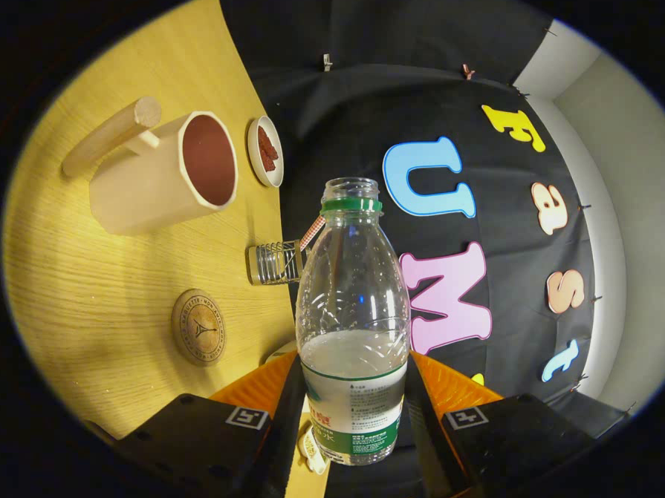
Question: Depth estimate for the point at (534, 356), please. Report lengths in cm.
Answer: Its depth is about 61.3 cm.

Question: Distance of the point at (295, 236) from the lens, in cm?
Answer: Somewhere near 71.6 cm.

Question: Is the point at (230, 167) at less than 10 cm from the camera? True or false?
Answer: False.

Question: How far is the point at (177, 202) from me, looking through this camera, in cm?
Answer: Looks like 12.9 cm.

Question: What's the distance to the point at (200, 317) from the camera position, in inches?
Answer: Its depth is about 9.8 in.

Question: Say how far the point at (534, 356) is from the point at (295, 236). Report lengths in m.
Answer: About 1.044 m, straight-line.

